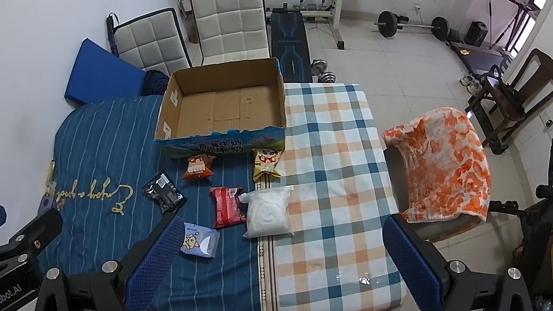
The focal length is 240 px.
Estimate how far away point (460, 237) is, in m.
1.109
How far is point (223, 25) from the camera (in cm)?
116.1
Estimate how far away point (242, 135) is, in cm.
54.4
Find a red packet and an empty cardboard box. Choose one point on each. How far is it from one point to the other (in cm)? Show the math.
Red packet: at (227, 206), depth ≈ 52.7 cm
Empty cardboard box: at (224, 103), depth ≈ 71.0 cm
Offset in the image plane ≈ 27.4 cm
Depth offset = 71.0 − 52.7 = 18.3 cm
Distance = √(offset in the image plane² + depth offset²) = √(27.4² + 18.3²) = 32.9 cm
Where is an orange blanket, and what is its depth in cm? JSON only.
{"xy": [443, 159], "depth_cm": 59.7}
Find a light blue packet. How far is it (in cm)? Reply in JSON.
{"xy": [200, 239], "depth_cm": 48.1}
